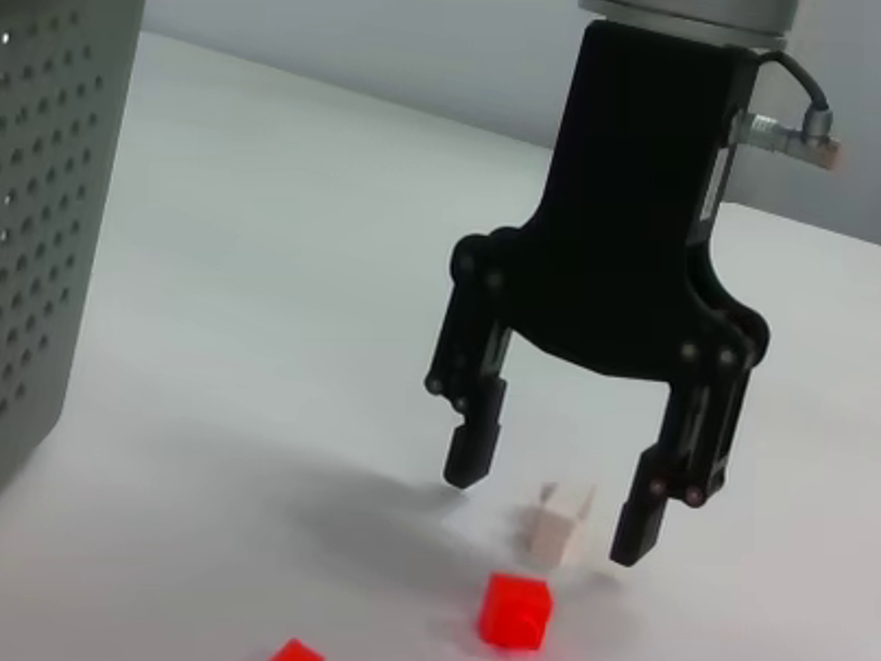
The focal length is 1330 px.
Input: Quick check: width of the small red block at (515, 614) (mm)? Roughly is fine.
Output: ~17 mm
